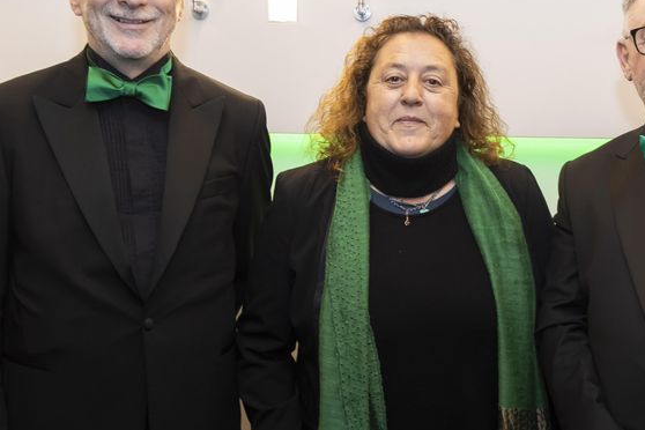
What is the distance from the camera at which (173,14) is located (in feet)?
6.68

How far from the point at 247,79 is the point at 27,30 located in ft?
3.02

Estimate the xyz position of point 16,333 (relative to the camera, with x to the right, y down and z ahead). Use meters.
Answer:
(-0.75, 0.29, 1.97)

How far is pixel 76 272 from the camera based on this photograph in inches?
74.4

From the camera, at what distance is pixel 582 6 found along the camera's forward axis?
2851mm

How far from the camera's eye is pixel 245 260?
7.14 ft

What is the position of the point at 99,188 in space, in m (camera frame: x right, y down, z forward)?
(-0.53, -0.06, 1.88)

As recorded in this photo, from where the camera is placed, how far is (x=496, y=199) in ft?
6.71

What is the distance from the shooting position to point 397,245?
2.05 meters

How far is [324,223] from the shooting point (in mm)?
2100

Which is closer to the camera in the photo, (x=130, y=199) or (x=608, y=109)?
(x=130, y=199)

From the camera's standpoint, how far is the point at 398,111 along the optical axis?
2.03m

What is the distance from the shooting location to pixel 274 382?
2.12 meters

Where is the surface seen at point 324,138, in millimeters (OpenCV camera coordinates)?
(6, -232, 2298)

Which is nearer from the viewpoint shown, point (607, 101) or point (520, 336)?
point (520, 336)

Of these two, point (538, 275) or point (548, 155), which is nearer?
point (538, 275)

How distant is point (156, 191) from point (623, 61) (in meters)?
1.31

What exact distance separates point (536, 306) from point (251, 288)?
78 cm

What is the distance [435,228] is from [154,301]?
0.75 metres

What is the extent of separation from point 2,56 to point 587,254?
2.43m

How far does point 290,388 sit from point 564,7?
5.83 ft
